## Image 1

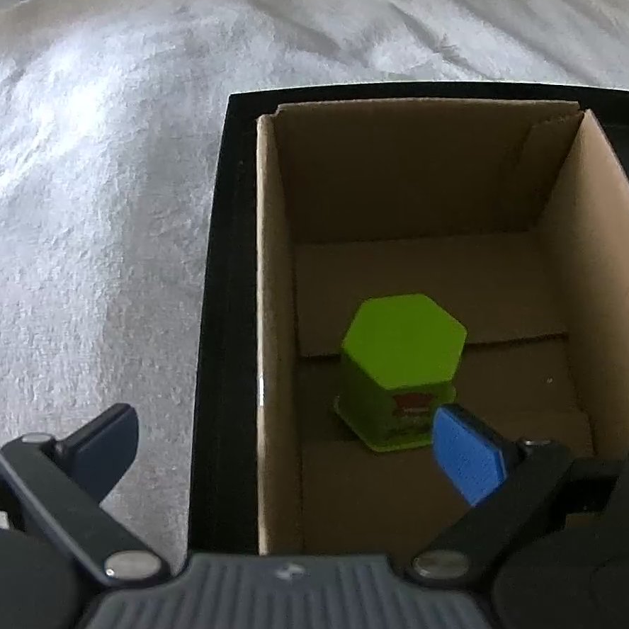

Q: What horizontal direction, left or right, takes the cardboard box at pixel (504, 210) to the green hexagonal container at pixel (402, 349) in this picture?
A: Left
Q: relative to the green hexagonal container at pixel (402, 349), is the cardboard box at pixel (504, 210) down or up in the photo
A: Up
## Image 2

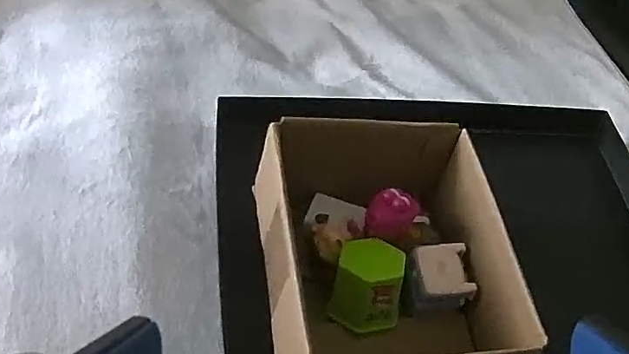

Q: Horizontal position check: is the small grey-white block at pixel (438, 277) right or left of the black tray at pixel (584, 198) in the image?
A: Left
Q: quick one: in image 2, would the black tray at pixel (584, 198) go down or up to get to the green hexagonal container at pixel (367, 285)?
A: Down
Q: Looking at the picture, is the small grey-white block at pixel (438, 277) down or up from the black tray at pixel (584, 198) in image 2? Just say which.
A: Down
